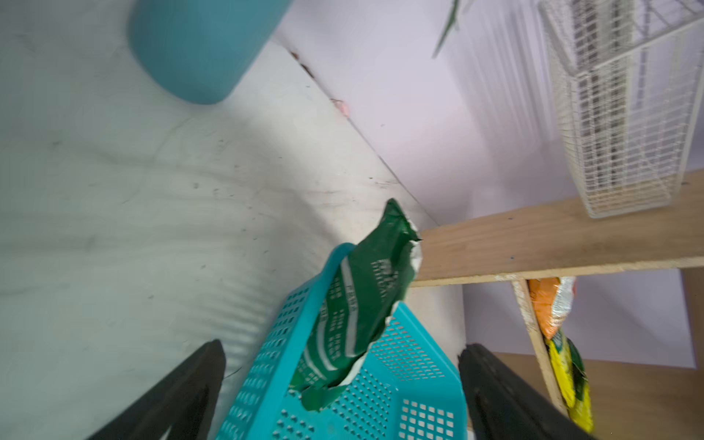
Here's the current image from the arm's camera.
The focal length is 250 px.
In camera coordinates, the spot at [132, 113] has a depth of 224 millimeters.
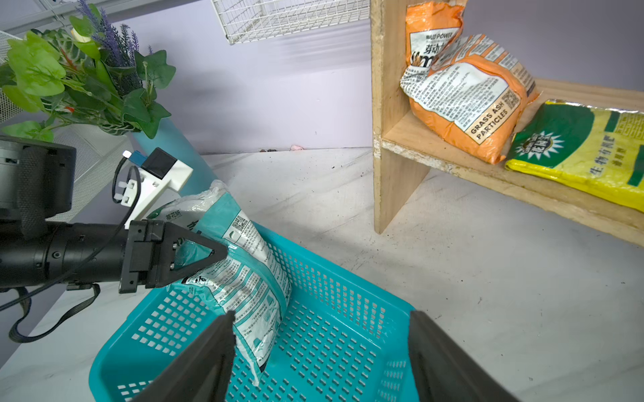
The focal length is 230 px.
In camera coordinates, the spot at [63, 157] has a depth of 208 millimeters.
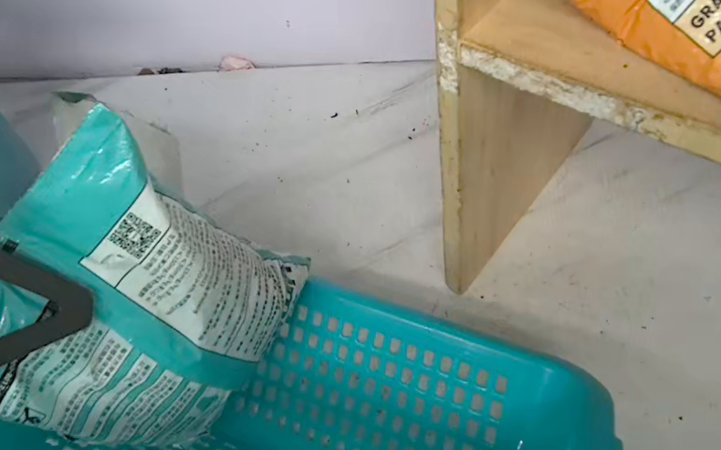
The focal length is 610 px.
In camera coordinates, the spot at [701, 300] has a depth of 444 millimeters.
